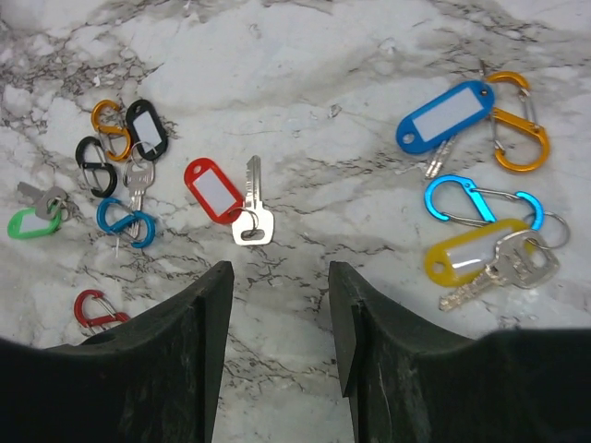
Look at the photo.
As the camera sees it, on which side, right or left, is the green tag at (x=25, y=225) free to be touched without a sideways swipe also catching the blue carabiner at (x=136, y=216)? left
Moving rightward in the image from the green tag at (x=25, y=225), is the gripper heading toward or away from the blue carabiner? toward
